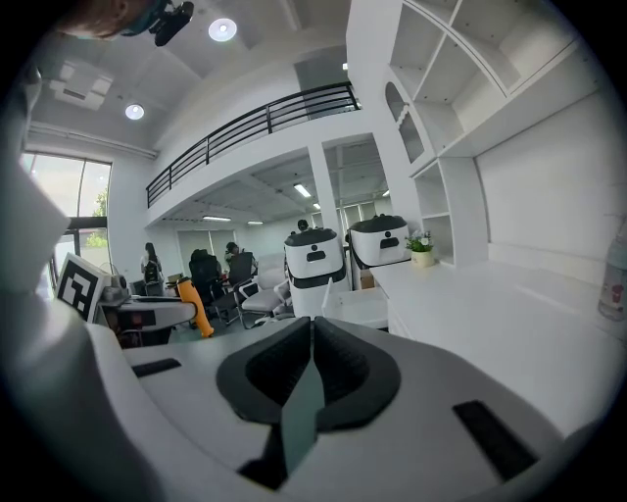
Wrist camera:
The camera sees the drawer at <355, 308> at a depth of 81cm.
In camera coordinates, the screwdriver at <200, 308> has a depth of 17cm.
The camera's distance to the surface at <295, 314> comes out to 140cm.
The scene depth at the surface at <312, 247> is 128cm.
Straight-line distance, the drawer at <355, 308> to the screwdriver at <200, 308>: 80cm.
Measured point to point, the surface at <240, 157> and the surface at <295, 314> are 258cm apart.
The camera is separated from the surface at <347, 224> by 560cm.
